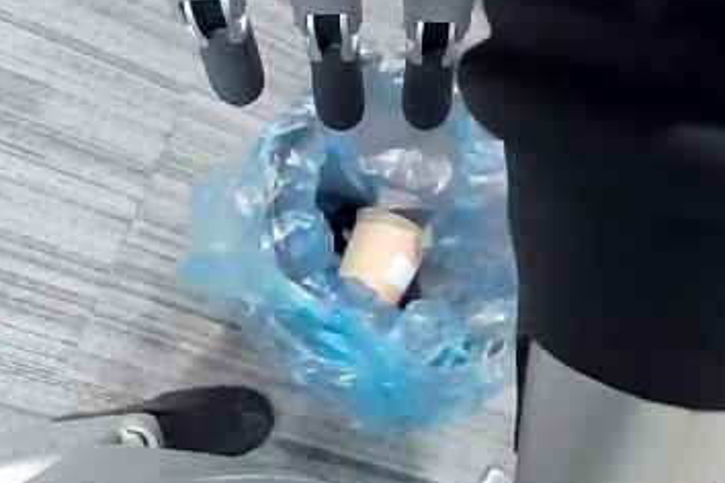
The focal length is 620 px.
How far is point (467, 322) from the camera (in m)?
0.395
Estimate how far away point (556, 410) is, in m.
0.079
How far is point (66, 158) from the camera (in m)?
0.556
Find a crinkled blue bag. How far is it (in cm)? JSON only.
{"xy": [427, 361], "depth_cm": 36.9}
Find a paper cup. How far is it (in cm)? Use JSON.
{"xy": [386, 246], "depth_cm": 58.9}
